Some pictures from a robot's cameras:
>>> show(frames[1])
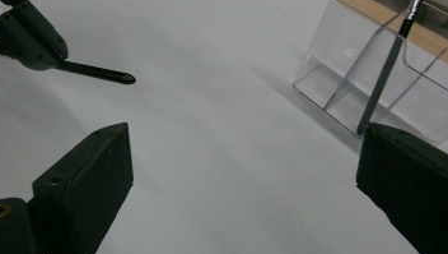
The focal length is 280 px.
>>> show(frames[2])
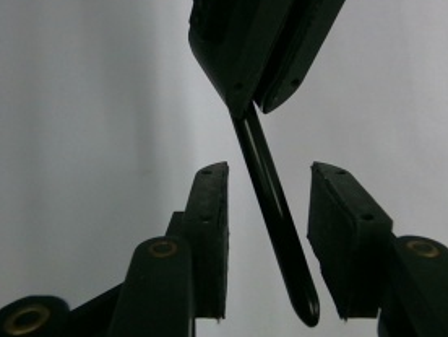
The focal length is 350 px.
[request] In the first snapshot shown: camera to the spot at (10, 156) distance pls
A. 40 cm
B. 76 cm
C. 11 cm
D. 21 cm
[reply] D
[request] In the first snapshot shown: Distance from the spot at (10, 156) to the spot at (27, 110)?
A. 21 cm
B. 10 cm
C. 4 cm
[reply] C
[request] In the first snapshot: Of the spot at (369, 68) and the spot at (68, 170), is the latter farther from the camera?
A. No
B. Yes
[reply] A
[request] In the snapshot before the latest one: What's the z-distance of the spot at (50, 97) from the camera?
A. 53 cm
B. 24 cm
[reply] B
